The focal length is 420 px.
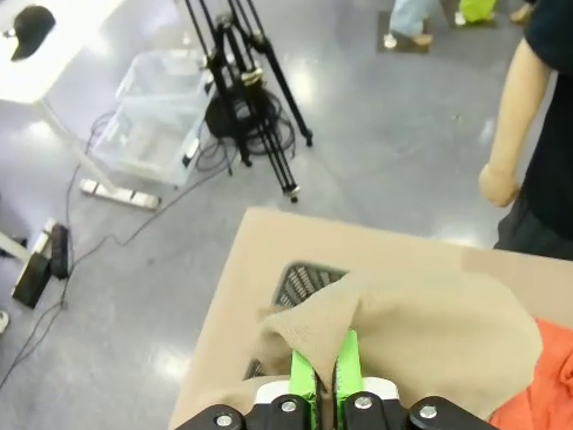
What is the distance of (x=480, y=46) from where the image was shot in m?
1.988

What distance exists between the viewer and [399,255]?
687 mm

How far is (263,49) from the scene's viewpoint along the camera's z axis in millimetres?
1326

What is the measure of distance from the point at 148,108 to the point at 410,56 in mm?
1373

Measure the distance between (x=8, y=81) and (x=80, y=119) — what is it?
1.176m

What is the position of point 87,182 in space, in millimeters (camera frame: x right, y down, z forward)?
(-1034, -165, 2037)

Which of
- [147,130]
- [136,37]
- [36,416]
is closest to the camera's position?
[36,416]

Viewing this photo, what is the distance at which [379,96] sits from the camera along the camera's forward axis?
1.944 meters

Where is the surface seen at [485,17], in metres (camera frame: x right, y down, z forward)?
(1.094, -1.109, 2.005)

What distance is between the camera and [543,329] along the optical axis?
1.805 feet

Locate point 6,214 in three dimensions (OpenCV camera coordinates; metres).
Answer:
(-1.663, -0.001, 2.141)

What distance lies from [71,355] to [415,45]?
7.490 feet

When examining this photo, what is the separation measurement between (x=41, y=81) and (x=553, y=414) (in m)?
1.532

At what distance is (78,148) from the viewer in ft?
5.357

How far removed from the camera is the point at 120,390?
1.551 m

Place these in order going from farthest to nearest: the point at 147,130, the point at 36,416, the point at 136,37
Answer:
the point at 136,37 > the point at 147,130 > the point at 36,416

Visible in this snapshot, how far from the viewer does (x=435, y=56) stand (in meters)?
2.003

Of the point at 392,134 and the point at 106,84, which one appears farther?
the point at 106,84

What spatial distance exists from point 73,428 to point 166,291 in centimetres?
75.0

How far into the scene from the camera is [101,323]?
1708mm

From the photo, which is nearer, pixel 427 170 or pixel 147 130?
pixel 427 170

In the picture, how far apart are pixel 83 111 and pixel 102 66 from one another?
0.392 metres

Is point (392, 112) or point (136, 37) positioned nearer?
point (392, 112)
